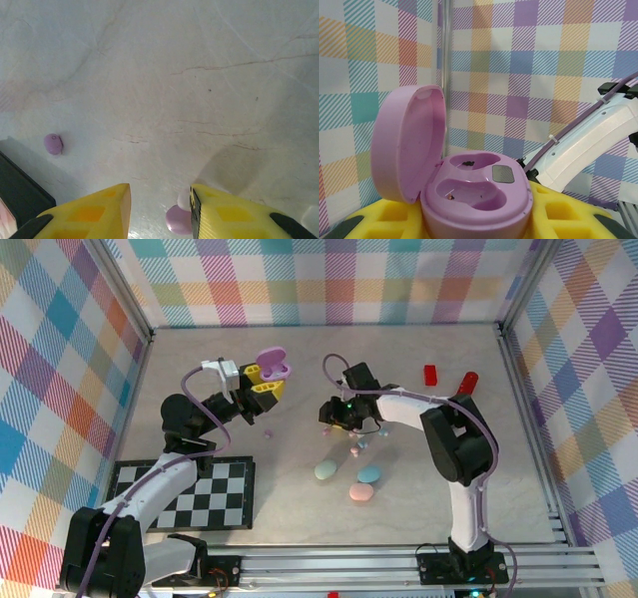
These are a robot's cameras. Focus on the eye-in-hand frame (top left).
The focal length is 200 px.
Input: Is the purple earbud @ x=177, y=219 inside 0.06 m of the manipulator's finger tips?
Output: yes
